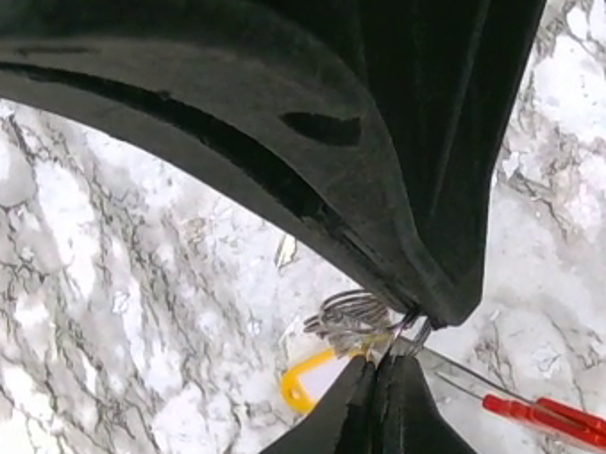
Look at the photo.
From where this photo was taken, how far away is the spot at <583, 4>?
About 34.1 centimeters.
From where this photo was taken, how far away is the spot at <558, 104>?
About 33.2 centimeters.
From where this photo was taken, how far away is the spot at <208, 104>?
About 7.1 centimeters.
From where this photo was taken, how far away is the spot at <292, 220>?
About 10.8 centimeters.
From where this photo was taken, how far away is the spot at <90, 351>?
About 35.4 centimeters.
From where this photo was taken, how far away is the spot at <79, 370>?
About 35.2 centimeters.
